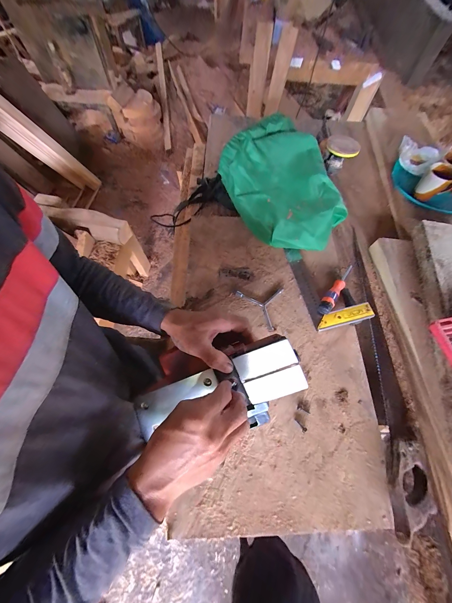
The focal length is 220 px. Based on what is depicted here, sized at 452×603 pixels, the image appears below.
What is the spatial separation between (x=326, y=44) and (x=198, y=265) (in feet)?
5.99

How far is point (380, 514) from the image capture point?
15.50 inches

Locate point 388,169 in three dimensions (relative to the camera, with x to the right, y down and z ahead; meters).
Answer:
(0.610, -0.493, 0.831)

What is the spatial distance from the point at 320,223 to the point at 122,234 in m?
0.90

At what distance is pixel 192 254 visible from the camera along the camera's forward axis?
24.27 inches

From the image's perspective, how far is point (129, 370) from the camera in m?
0.38

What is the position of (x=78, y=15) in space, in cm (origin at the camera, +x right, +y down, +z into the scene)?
(-106.2, -205.3, 159.2)

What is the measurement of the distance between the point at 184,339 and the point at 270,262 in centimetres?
37.1

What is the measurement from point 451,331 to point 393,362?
0.15 metres

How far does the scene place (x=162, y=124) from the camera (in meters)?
2.08

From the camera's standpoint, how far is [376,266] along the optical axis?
25.96 inches

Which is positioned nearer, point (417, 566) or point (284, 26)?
point (417, 566)

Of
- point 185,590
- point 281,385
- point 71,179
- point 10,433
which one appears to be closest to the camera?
point 10,433

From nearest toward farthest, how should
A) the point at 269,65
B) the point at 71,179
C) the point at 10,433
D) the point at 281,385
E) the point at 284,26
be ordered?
the point at 10,433, the point at 281,385, the point at 284,26, the point at 269,65, the point at 71,179

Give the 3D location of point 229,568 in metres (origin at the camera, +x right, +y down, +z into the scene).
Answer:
(0.016, 1.181, 0.984)

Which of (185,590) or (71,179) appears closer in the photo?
(185,590)

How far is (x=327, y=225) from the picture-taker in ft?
1.89

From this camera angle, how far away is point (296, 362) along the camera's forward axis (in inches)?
12.18

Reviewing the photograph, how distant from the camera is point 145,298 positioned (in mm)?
365

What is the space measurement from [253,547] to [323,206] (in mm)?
1056

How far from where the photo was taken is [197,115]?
222.0 cm

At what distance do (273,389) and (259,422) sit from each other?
0.188 ft

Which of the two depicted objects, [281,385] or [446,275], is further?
[446,275]
